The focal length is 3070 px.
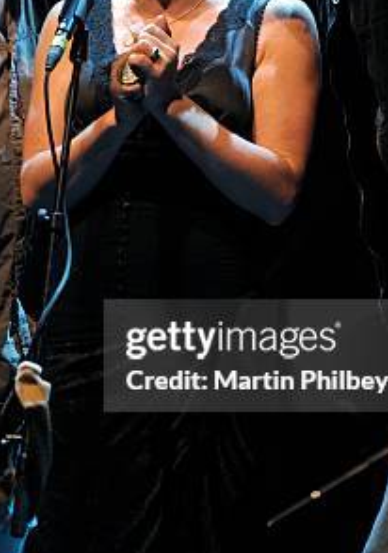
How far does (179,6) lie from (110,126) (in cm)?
61

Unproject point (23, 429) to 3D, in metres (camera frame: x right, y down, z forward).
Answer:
(-0.25, 0.22, 4.43)

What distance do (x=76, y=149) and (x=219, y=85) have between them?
354mm

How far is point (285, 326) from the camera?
19.9 feet

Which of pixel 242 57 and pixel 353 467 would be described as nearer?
pixel 242 57

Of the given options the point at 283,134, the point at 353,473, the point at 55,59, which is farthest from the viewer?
the point at 353,473

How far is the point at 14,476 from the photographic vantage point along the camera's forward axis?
4359mm

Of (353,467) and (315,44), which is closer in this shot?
(315,44)

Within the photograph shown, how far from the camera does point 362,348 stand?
6395 mm

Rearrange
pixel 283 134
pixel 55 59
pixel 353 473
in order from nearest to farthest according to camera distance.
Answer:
pixel 55 59
pixel 283 134
pixel 353 473

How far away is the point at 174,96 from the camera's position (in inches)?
210

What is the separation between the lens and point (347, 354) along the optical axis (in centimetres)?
635

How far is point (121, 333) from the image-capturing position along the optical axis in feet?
18.6

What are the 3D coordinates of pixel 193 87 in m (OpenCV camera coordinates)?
(0.00, -0.35, 5.68)

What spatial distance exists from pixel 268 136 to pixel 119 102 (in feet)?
1.24

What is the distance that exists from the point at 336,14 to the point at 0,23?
874 mm

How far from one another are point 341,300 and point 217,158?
1.15 metres

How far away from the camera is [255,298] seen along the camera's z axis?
227 inches

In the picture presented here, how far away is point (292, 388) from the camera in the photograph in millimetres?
6245

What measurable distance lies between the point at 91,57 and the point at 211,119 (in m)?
0.52

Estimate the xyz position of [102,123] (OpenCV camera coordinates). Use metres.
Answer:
(-0.16, -0.27, 5.45)

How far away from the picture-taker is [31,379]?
14.5 ft

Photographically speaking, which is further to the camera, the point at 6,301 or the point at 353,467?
the point at 353,467
